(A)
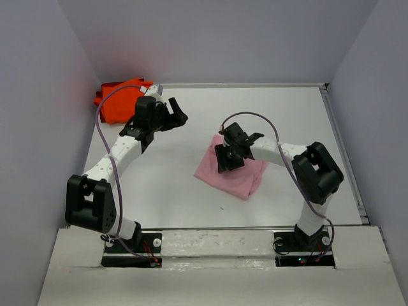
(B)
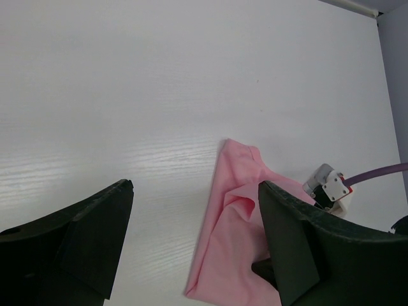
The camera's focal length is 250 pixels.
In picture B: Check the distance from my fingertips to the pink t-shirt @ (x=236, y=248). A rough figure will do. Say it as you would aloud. two hundred forty-nine millimetres
